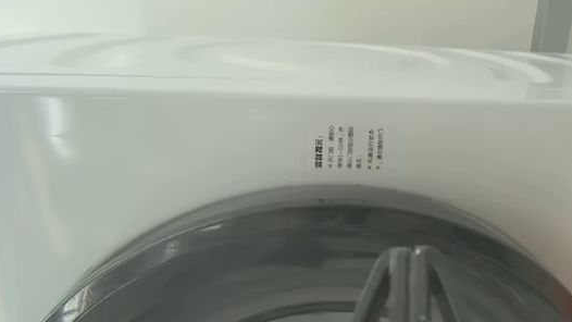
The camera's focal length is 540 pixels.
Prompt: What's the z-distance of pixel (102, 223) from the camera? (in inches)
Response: 16.2

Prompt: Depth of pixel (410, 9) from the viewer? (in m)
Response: 0.965

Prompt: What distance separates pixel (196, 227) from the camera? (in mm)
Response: 381

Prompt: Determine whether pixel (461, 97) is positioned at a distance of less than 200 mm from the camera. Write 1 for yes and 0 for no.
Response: 0

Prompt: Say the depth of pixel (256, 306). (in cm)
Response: 40.6

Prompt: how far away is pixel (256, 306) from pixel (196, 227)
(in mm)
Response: 75

